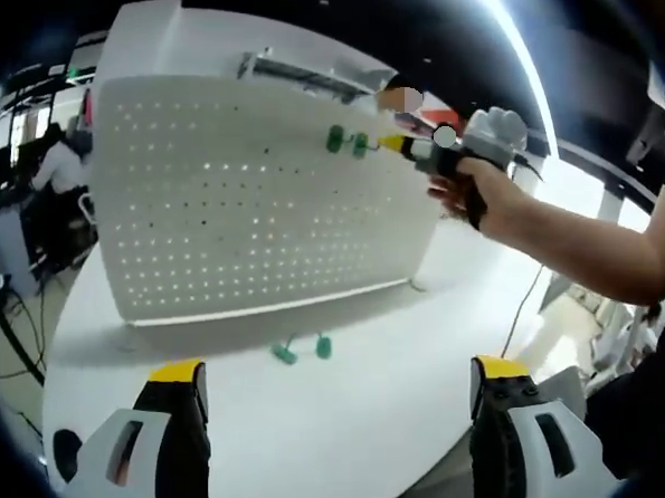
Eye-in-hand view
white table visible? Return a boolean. true
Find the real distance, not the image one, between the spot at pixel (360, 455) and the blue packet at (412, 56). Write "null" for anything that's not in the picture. null
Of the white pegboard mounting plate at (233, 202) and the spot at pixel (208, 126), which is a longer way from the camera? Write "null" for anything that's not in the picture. the white pegboard mounting plate at (233, 202)
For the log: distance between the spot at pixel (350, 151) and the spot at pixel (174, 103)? 27.1cm
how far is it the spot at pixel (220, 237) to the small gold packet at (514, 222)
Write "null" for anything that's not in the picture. null
